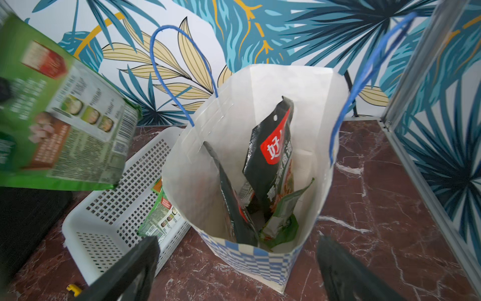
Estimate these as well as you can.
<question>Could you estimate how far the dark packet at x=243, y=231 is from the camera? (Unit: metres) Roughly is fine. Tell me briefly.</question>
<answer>Approximately 0.19 meters.</answer>
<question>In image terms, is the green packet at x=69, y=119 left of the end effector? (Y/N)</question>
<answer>Y</answer>
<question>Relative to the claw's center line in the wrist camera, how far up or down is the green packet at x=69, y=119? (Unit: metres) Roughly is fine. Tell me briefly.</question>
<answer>Should be 0.03 meters up.</answer>
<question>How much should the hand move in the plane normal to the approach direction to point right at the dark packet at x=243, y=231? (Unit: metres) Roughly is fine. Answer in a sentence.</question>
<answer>You'd move 0.01 meters right and 0.07 meters down.</answer>
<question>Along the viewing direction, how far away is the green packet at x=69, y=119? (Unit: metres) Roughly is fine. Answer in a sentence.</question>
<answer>It's 0.17 meters away.</answer>
